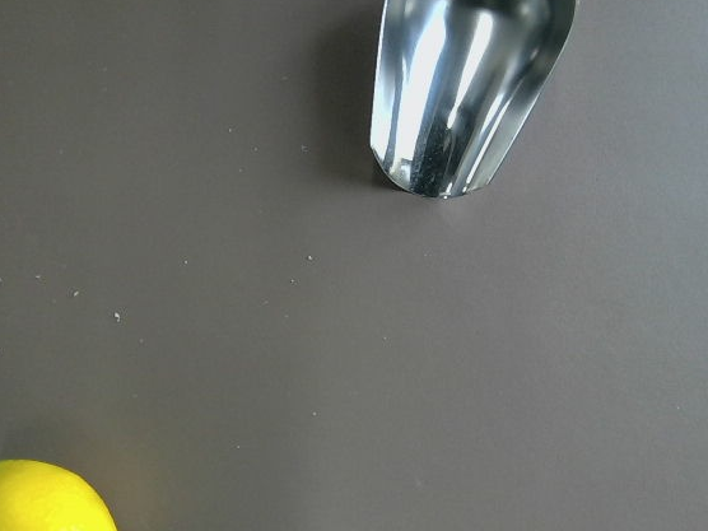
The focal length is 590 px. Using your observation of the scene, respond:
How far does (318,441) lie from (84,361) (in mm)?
141

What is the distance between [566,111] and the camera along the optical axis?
336 mm

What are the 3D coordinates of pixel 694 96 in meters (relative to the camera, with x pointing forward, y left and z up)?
(0.334, -0.196, 0.098)

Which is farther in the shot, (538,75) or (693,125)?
(693,125)

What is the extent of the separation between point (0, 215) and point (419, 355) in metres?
0.256

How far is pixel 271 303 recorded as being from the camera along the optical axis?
0.337 metres

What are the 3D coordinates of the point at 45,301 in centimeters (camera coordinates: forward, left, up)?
(34.2, 17.8, -2.0)

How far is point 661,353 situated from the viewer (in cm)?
32.7

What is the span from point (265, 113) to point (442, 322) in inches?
6.23

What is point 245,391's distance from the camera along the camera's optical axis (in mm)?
335

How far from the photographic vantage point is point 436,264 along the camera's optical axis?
335 millimetres

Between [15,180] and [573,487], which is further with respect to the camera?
[15,180]

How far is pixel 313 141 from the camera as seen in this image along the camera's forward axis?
1.119ft

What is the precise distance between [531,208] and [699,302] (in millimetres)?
107

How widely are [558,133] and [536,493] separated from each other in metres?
0.203

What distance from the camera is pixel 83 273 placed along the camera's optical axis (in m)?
0.342

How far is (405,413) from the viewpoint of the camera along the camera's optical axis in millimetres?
331

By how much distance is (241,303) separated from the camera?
1.108 feet

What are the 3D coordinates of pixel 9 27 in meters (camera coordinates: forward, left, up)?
(0.352, 0.206, 0.143)

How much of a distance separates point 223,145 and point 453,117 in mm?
133

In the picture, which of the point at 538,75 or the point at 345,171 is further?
the point at 345,171
